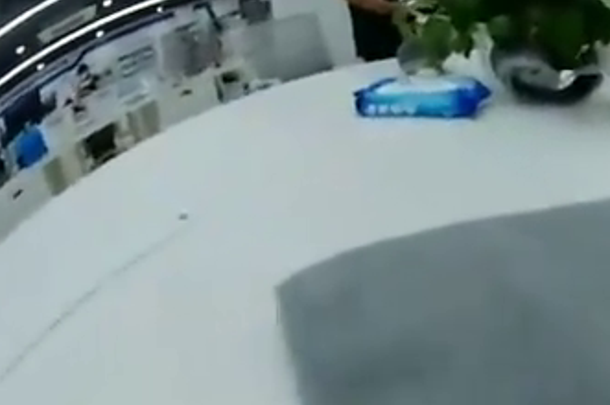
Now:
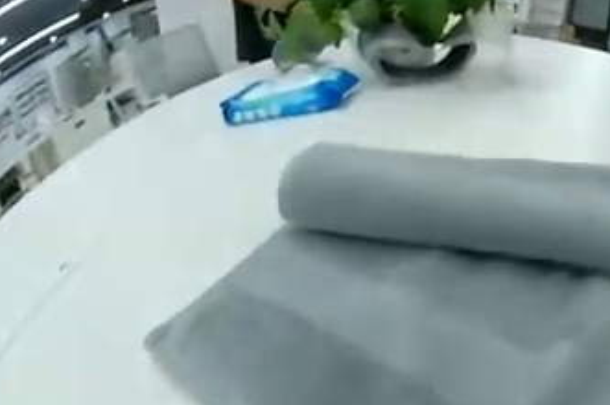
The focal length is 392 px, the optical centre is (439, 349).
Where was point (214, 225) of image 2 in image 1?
[358, 206]
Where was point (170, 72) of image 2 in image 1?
[280, 58]
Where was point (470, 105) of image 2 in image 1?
[597, 136]
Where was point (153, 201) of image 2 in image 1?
[285, 173]
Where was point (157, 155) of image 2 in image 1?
[283, 131]
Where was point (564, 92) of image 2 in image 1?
out of view
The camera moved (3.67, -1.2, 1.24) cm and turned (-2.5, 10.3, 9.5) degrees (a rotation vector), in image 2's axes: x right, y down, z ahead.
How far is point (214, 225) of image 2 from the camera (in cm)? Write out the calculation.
Match in image 1: (358, 206)
Lens distortion: too large to triangulate
Depth ≈ 23.5 cm
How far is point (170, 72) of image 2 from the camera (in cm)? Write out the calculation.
Match in image 1: (280, 58)
Lens distortion: too large to triangulate
Depth ≈ 138.6 cm
